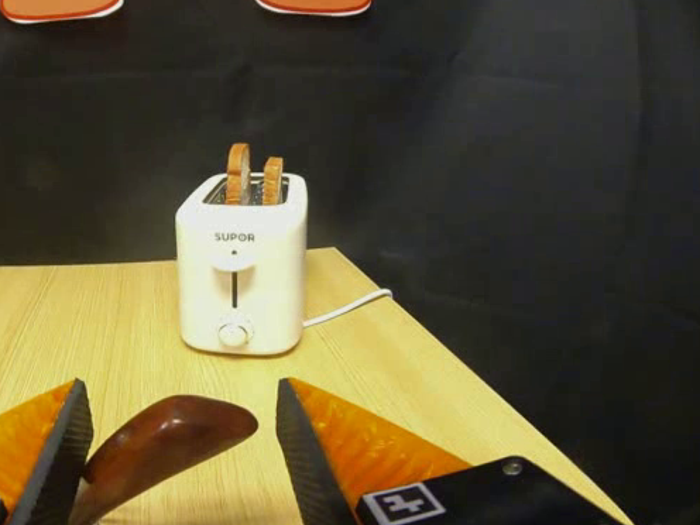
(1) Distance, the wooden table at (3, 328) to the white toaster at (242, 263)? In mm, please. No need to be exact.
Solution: 323
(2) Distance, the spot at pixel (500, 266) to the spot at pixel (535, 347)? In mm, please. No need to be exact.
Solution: 159
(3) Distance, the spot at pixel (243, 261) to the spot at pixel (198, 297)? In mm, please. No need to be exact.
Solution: 73
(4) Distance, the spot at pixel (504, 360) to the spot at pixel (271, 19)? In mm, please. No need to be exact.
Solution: 648
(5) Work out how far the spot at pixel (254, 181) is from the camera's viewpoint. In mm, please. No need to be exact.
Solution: 511
